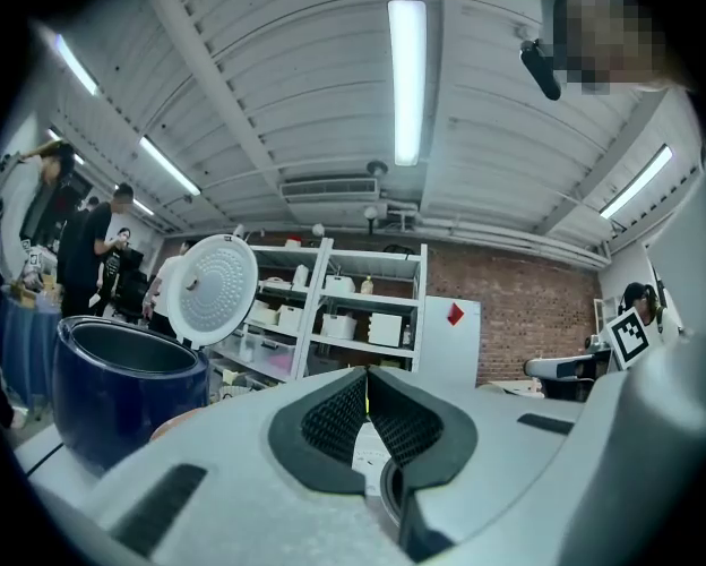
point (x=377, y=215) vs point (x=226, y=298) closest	Point (x=226, y=298).
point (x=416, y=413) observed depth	0.07 m.
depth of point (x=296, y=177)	2.04 m.
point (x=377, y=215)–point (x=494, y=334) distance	2.10 m.
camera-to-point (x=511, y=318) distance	1.68 m.
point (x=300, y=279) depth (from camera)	1.78 m.
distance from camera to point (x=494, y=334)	1.69 m.
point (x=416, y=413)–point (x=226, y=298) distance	0.41 m.
